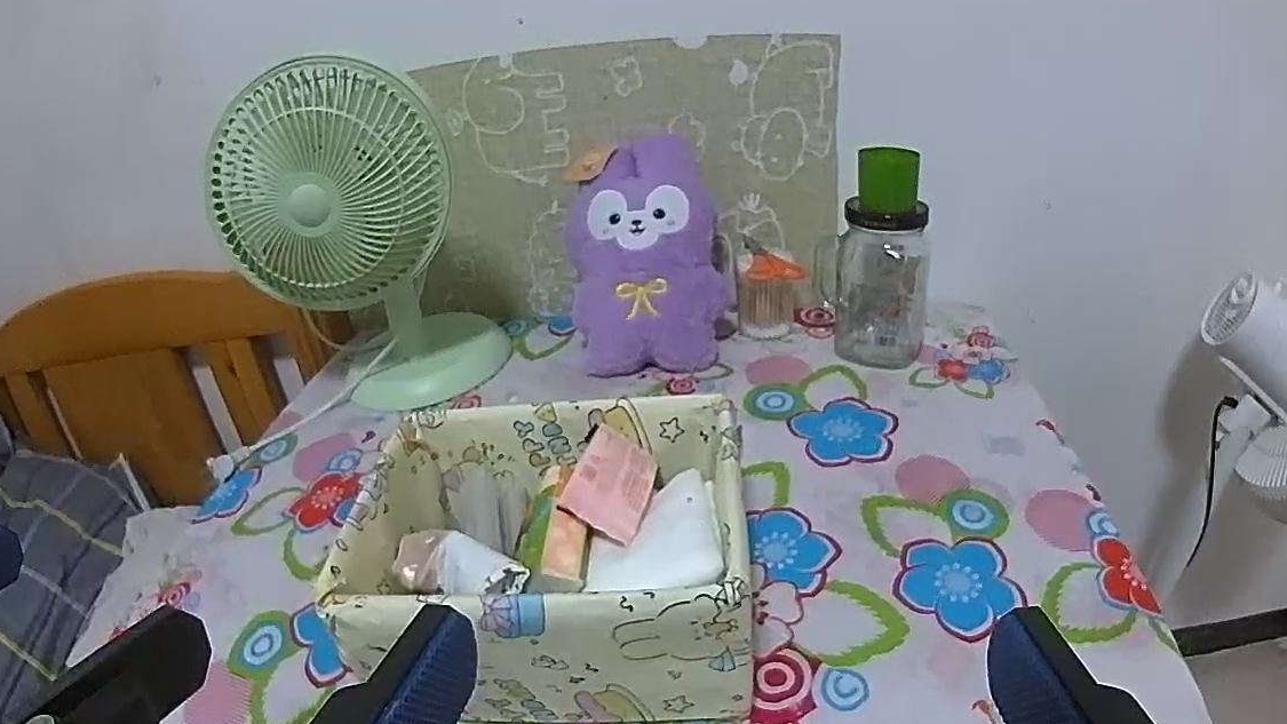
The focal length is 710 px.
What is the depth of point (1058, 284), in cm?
71.4
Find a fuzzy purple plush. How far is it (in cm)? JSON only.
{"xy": [636, 224], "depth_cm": 59.6}
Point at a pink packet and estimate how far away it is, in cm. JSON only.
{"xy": [605, 493], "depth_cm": 33.4}
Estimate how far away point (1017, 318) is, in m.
0.74
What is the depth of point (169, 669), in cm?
9.7
